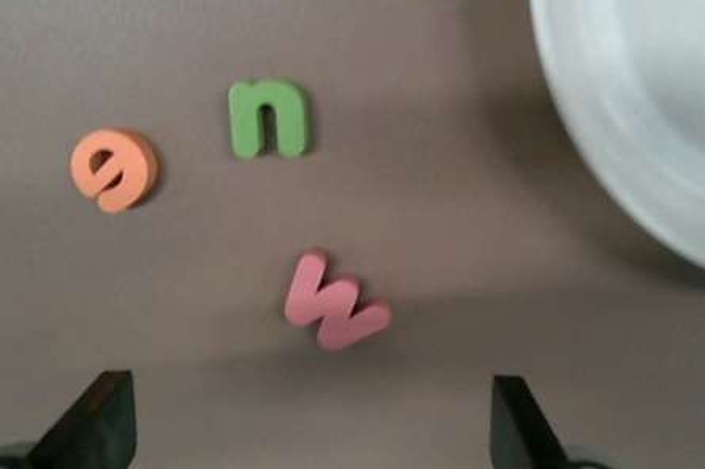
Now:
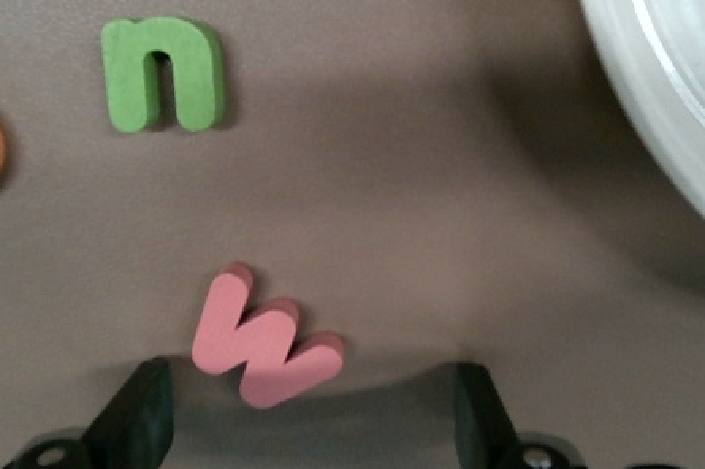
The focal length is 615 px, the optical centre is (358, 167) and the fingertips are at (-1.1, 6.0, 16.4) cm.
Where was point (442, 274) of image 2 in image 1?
[458, 256]
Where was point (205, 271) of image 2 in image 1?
[293, 253]
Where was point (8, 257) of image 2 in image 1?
[157, 243]
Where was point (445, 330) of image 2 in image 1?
[460, 297]
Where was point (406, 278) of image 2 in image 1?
[433, 258]
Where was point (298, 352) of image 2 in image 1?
[358, 311]
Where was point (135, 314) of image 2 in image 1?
[244, 283]
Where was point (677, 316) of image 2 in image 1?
[629, 286]
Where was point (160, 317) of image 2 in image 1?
[262, 285]
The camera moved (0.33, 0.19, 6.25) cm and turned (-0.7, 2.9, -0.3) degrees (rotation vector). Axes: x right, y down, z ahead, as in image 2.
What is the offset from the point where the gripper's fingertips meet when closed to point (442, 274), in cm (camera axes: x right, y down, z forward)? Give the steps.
Match in image 1: (458, 256)
Lens distortion: small
Corrected for the turn = (458, 256) rotated by (0.7, -2.9, 0.3) degrees = (426, 248)
Disparity in y = 248 - 274 = -26 px
Pixels from centre = 248 - 167 = 81 px
Depth = (focal length · move down - pixels from centre · move ahead) / disparity = (615 · 0.19 - 81 · 6.25) / (-26) = (116.85 - 506.25) / (-26) = -389.4 / (-26) = 15.0 cm
Right of the camera = (x - centre x) · depth / focal length = (442 - 358) · 15.0 / 615 = 2.0 cm
Down from the camera = (y - centre y) · depth / focal length = (274 - 167) · 15.0 / 615 = 2.6 cm
From the fingertips = (right, down, depth) - fingertips = (2.0, 2.6, 15.0) - (-1.1, 6.0, 16.4) = (3.1, -3.4, -1.4) cm
Between the fingers? no
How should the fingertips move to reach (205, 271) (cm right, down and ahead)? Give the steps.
Match in image 1: (293, 253)
Lens distortion: small
Corrected for the turn = (293, 253) rotated by (0.7, -2.9, 0.3) degrees = (261, 245)
Disparity in x = 261 - 205 = 56 px
Pixels from centre = 261 - 358 = -97 px
Depth = (focal length · move right - pixels from centre · move ahead) / disparity = (615 · 0.33 - (-97) · 6.25) / 56 = (202.95 - (-606.25)) / 56 = 809.2 / 56 = 14.5 cm
Right of the camera = (x - centre x) · depth / focal length = (205 - 358) · 14.5 / 615 = -3.6 cm
Down from the camera = (y - centre y) · depth / focal length = (271 - 167) · 14.5 / 615 = 2.5 cm
From the fingertips = (right, down, depth) - fingertips = (-3.6, 2.5, 14.5) - (-1.1, 6.0, 16.4) = (-2.5, -3.5, -1.9) cm
Between the fingers? no
